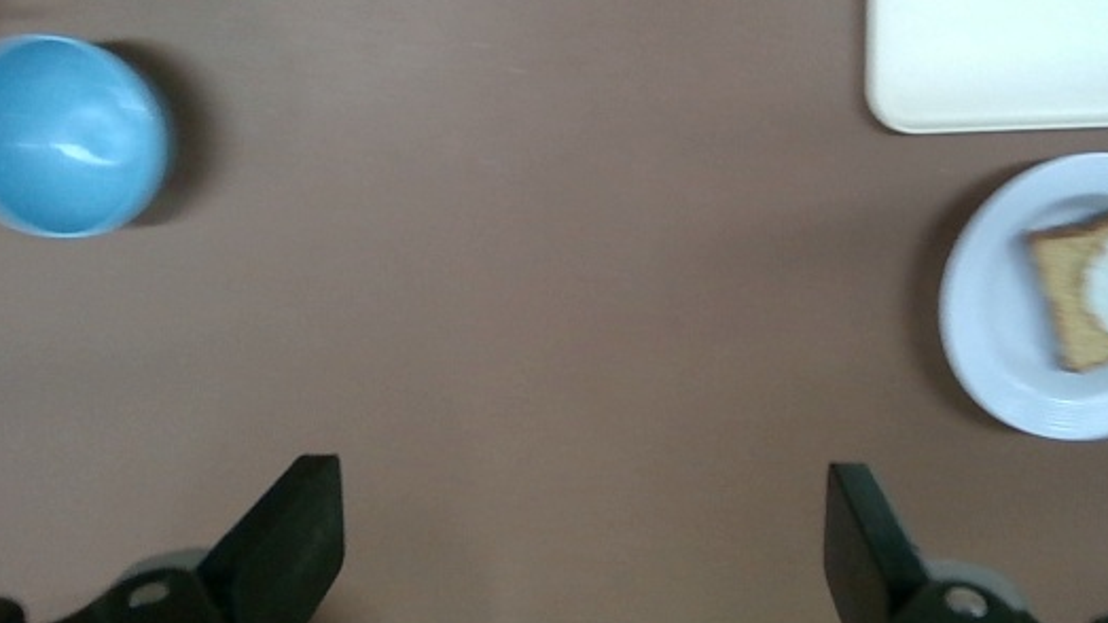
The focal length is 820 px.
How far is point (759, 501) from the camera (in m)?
0.655
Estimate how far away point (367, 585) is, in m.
0.654
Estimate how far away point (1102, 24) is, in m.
0.605
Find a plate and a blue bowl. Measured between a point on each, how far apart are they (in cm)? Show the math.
Plate: at (1001, 346), depth ≈ 62.4 cm
Blue bowl: at (64, 134), depth ≈ 57.7 cm
Gap in the image plane ≈ 70.2 cm
Depth gap = 62.4 - 57.7 = 4.7 cm
Total distance = √(gap in the image plane² + depth gap²) = √(70.2² + 4.7²) = 70.4 cm
